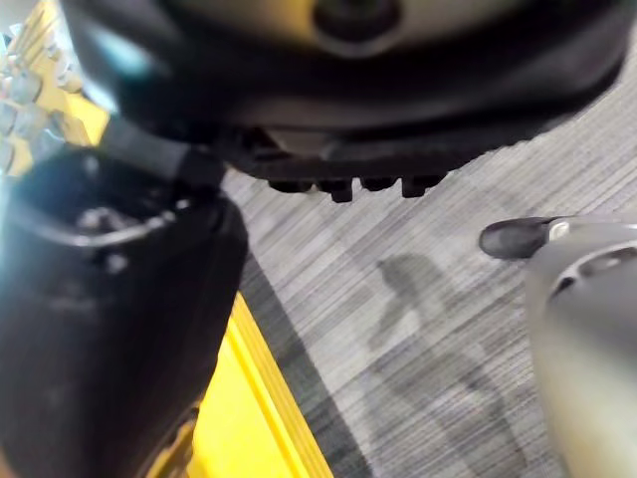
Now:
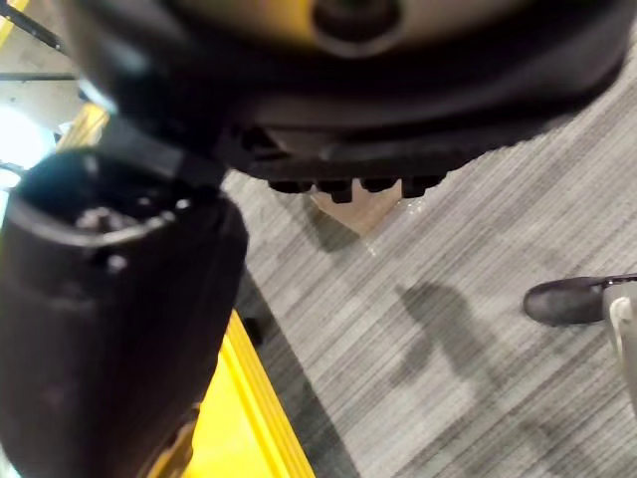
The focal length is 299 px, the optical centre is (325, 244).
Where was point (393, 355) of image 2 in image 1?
[359, 280]
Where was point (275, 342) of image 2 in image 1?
[249, 267]
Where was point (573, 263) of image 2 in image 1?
[529, 205]
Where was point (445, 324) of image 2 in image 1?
[408, 255]
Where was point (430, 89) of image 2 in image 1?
on the gripper
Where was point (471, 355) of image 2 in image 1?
[427, 282]
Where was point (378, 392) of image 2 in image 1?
[343, 311]
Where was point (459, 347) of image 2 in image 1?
[417, 275]
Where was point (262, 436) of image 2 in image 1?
[234, 336]
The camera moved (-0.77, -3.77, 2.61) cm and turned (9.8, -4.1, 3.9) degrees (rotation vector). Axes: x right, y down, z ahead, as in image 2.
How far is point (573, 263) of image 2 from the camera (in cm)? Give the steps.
Match in image 1: (529, 205)
Lens distortion: small
Corrected for the turn = (529, 205) rotated by (-9.8, 4.1, -3.9) degrees = (558, 241)
Shift in y = 241 - 263 = -22 px
Pixels from centre = 241 - 244 = -3 px
Depth = (focal length * move down - pixels from centre * move ahead) / shift = (299 * (-3.77) - (-3) * 2.61) / (-22) = (-1127.23 - (-7.83)) / (-22) = -1119.4 / (-22) = 50.9 cm
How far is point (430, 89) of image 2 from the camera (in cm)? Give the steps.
Match in image 1: it moves with the camera, so can't triangulate
Depth by eye ~ 4.7 cm
